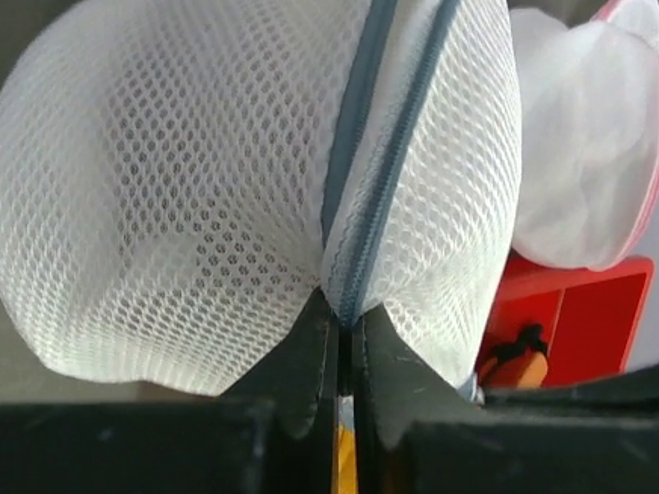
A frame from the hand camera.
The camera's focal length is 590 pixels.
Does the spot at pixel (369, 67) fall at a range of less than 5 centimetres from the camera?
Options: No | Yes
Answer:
No
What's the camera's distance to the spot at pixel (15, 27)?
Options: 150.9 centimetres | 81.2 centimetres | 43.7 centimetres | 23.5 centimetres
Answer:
23.5 centimetres
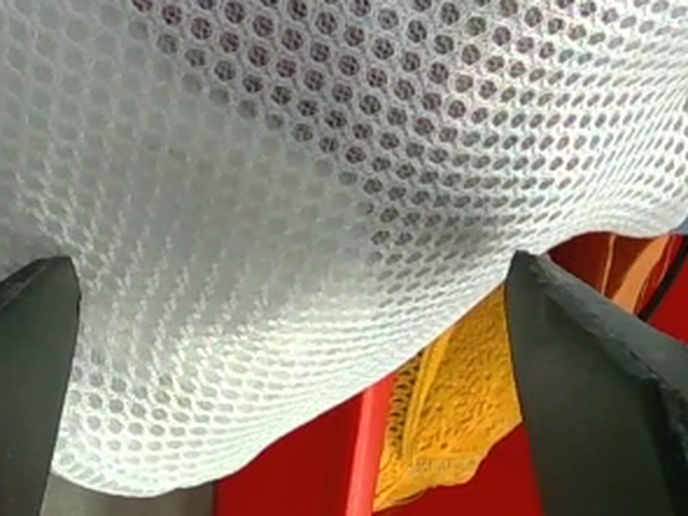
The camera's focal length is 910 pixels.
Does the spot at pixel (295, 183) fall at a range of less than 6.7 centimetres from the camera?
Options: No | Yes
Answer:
No
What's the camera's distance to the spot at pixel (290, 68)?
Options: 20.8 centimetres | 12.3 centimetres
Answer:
12.3 centimetres
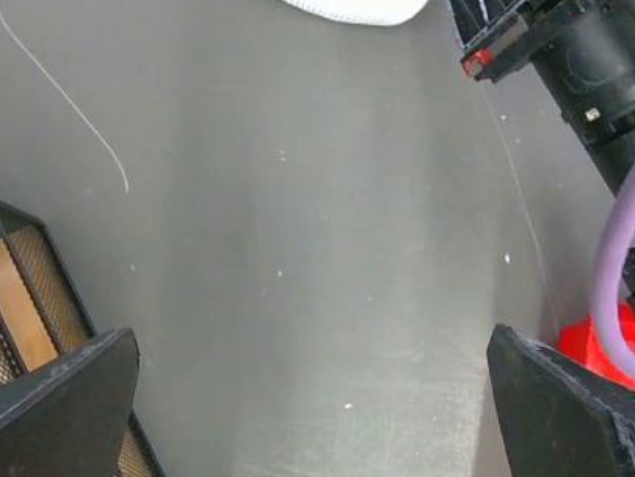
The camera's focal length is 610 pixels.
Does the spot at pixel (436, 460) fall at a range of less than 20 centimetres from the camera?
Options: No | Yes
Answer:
No
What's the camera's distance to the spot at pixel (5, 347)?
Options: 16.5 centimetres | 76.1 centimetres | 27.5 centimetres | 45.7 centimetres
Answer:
27.5 centimetres
